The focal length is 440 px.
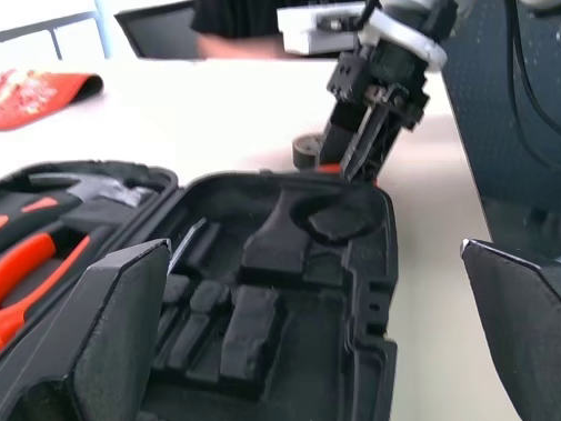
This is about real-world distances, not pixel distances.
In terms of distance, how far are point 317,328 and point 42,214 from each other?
0.194 m

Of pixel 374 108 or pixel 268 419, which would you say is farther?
pixel 374 108

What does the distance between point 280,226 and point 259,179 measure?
6.2 cm

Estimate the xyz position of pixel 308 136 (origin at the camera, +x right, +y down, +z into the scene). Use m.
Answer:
(0.026, -0.068, 0.409)

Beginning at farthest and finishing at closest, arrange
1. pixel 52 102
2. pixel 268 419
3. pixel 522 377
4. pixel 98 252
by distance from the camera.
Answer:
pixel 52 102 > pixel 98 252 > pixel 268 419 > pixel 522 377

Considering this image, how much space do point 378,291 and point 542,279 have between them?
140 mm

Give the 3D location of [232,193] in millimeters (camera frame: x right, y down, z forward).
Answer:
(-34, -11, 313)

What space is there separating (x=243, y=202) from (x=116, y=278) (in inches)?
9.33

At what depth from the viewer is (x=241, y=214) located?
30.3 centimetres

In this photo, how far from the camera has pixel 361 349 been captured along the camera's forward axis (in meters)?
0.174

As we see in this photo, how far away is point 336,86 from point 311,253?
127mm

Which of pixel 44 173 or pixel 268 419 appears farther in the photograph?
pixel 44 173

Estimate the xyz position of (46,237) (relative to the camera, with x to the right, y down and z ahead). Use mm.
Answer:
(-140, 16, 261)

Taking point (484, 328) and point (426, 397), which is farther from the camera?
point (426, 397)

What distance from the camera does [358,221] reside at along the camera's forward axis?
276 mm

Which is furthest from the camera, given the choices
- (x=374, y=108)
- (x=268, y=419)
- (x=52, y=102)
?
(x=52, y=102)

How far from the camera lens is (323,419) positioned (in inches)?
6.56

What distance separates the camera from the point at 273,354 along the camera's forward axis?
0.639 feet

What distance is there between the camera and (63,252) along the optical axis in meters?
0.262

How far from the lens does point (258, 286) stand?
238 millimetres

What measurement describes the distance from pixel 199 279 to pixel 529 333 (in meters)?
0.193

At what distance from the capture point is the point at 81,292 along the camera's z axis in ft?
0.231

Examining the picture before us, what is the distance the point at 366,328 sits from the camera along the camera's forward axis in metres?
0.184
